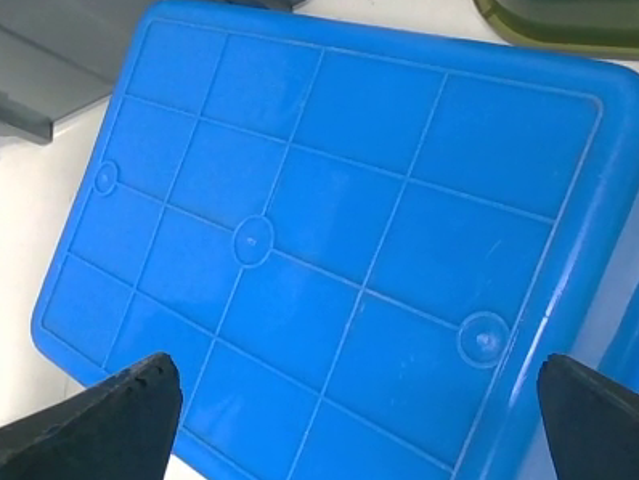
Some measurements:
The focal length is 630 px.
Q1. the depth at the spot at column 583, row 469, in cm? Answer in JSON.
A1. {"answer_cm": 11.5}

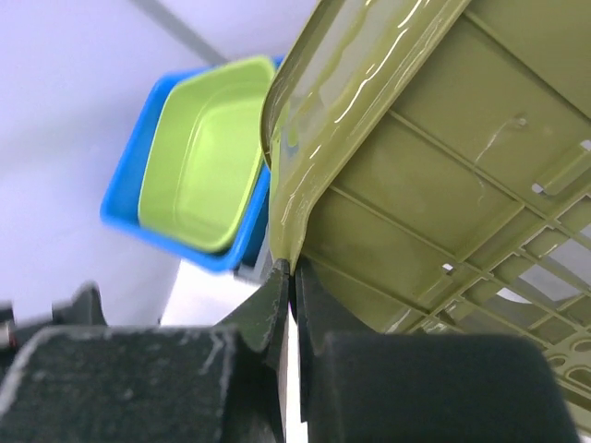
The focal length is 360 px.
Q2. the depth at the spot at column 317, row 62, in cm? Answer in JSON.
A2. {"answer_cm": 14.4}

